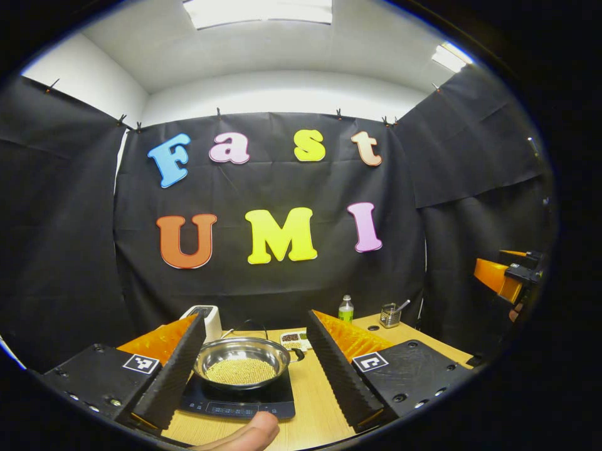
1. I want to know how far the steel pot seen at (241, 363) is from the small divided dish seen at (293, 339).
11.6 inches
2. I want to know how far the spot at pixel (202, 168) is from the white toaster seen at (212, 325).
35.4 inches
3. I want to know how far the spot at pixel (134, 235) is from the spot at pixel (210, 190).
20.0 inches
